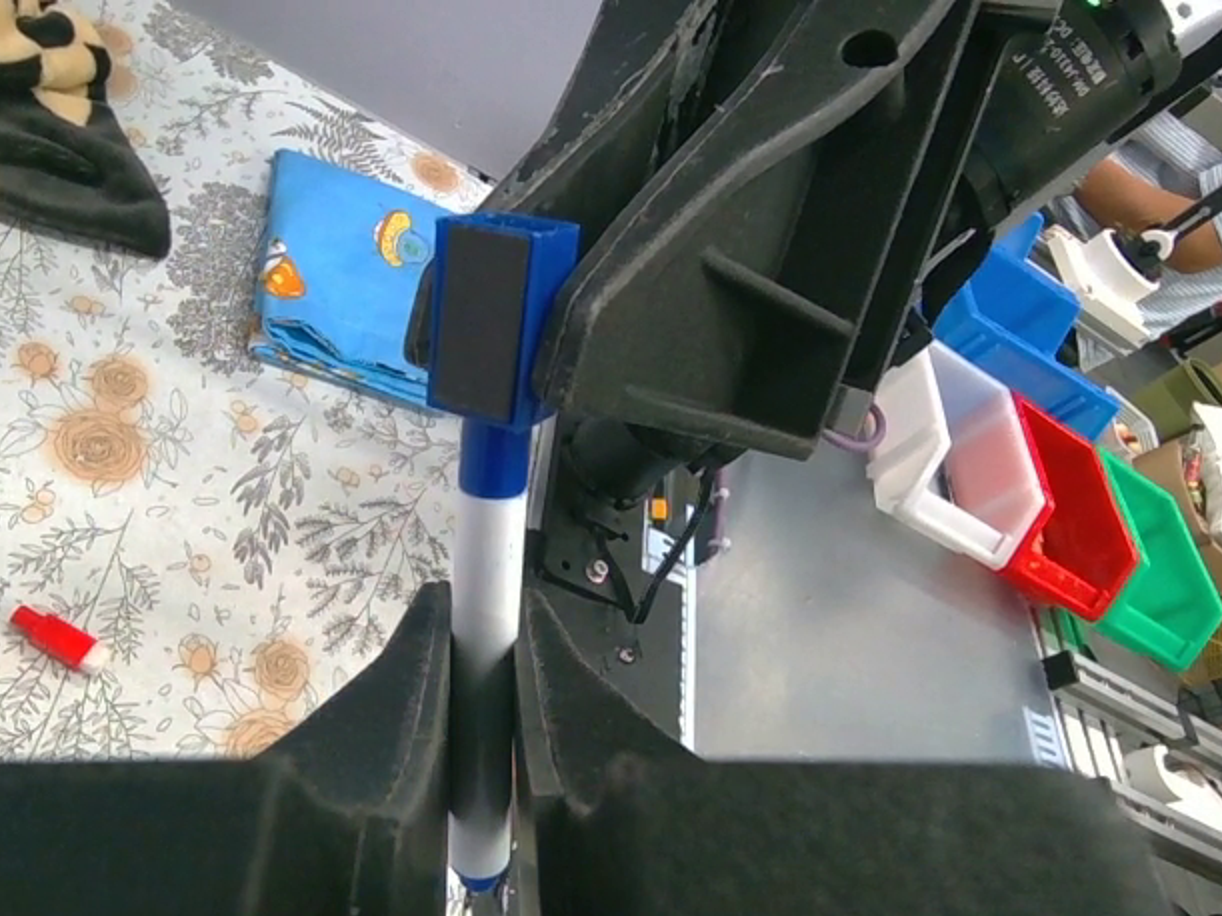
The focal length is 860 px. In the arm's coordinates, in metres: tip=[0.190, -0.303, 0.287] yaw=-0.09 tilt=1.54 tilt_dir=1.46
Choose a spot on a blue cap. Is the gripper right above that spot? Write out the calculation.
Blue cap: at (505, 321)
Going straight down, the gripper lands at: (487, 597)
Error right in the image ≈ -0.028 m (measured in the arm's xy plane; from this camera angle, the point appears right of the landing spot)
Error up in the image ≈ -0.004 m
Image right, in the arm's axes = (cos(yaw), sin(yaw)) = (cos(-0.09), sin(-0.09)) = (0.996, -0.090)
Image up, in the arm's axes = (-sin(yaw), cos(yaw)) = (0.090, 0.996)
Move = error right × image right + error up × image up = -0.028 × (0.996, -0.090) + (-0.004) × (0.090, 0.996) = (-0.028, -0.001) m
Goal = tip + move = (0.190, -0.303) + (-0.028, -0.001) = (0.162, -0.304) m
Distance to move = √((-0.028)² + (-0.001)²) = 0.028 m
Lined up (within 0.02 m)? 0.028 ≥ 0.02, so no
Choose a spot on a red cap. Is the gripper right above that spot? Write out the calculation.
Red cap: at (57, 637)
Going straight down, the gripper lands at: (487, 597)
Error right in the image ≈ -0.074 m
Error up in the image ≈ 0.095 m (measured in the arm's xy plane; from this camera angle, the point appears below the landing spot)
Image right, in the arm's axes = (cos(yaw), sin(yaw)) = (cos(-0.09), sin(-0.09)) = (0.996, -0.090)
Image up, in the arm's axes = (-sin(yaw), cos(yaw)) = (0.090, 0.996)
Move = error right × image right + error up × image up = -0.074 × (0.996, -0.090) + 0.095 × (0.090, 0.996) = (-0.065, 0.101) m
Goal = tip + move = (0.190, -0.303) + (-0.065, 0.101) = (0.125, -0.202) m
Distance to move = √((-0.065)² + 0.101²) = 0.120 m
Lined up (within 0.02 m)? 0.120 ≥ 0.02, so no
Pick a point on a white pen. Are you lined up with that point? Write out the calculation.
White pen: at (491, 571)
Going straight down, the gripper lands at: (487, 597)
Error right in the image ≈ -0.015 m
Error up in the image ≈ -0.017 m (measured in the arm's xy plane; from this camera angle, the point appears above the landing spot)
Image right, in the arm's axes = (cos(yaw), sin(yaw)) = (cos(-0.09), sin(-0.09)) = (0.996, -0.090)
Image up, in the arm's axes = (-sin(yaw), cos(yaw)) = (0.090, 0.996)
Move = error right × image right + error up × image up = -0.015 × (0.996, -0.090) + (-0.017) × (0.090, 0.996) = (-0.016, -0.016) m
Goal = tip + move = (0.190, -0.303) + (-0.016, -0.016) = (0.174, -0.319) m
Distance to move = √((-0.016)² + (-0.016)²) = 0.023 m
Lined up (within 0.02 m)? 0.023 ≥ 0.02, so no
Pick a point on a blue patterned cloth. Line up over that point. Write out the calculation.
Blue patterned cloth: at (349, 281)
Going straight down, the gripper lands at: (487, 597)
Error right in the image ≈ 0.017 m (measured in the arm's xy plane; from this camera angle, the point appears left of the landing spot)
Error up in the image ≈ 0.352 m
Image right, in the arm's axes = (cos(yaw), sin(yaw)) = (cos(-0.09), sin(-0.09)) = (0.996, -0.090)
Image up, in the arm's axes = (-sin(yaw), cos(yaw)) = (0.090, 0.996)
Move = error right × image right + error up × image up = 0.017 × (0.996, -0.090) + 0.352 × (0.090, 0.996) = (0.049, 0.349) m
Goal = tip + move = (0.190, -0.303) + (0.049, 0.349) = (0.239, 0.046) m
Distance to move = √(0.049² + 0.349²) = 0.352 m
Lined up already (within 0.02 m)? 0.352 ≥ 0.02, so no
